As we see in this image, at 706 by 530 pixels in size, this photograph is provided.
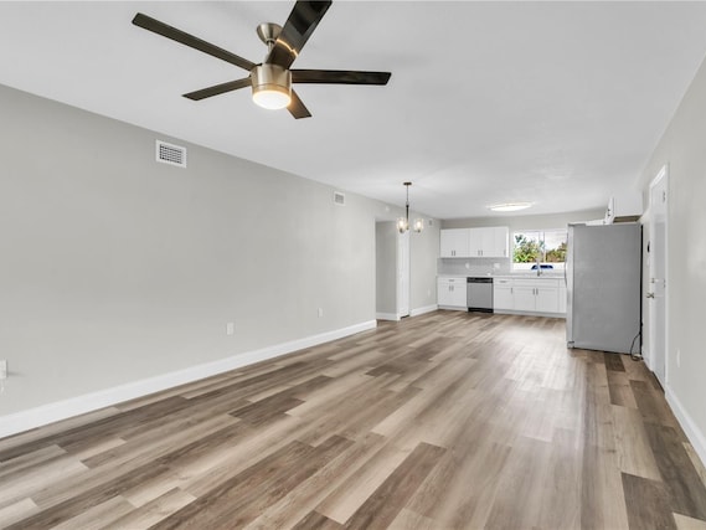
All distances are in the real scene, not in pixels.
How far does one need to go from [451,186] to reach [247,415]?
4430 millimetres

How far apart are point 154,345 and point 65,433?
3.10 ft

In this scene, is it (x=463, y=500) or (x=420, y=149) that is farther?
(x=420, y=149)

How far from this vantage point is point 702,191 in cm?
224

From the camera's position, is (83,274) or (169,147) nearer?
(83,274)

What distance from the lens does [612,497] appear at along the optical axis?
1.85 meters

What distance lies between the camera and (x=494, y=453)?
227cm

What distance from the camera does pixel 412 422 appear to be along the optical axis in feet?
8.89

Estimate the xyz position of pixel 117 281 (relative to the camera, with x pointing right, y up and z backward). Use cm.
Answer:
(-206, -14, -307)

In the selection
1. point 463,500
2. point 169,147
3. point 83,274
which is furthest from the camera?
point 169,147

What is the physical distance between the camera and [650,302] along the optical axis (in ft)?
13.2

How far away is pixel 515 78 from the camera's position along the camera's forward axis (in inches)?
95.6

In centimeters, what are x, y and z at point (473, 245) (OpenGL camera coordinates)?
(308, 51, -922)

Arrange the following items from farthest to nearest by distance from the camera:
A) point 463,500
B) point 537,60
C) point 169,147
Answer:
point 169,147 → point 537,60 → point 463,500

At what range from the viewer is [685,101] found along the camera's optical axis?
8.69 ft

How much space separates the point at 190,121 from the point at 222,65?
1028 millimetres

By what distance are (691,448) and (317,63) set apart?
11.2ft

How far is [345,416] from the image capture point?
9.26 ft

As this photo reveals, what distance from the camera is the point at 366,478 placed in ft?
6.58

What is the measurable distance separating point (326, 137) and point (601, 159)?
3264 mm

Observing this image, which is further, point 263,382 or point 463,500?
point 263,382

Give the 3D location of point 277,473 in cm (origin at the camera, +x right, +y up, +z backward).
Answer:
(-44, -120, -205)

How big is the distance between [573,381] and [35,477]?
441 centimetres
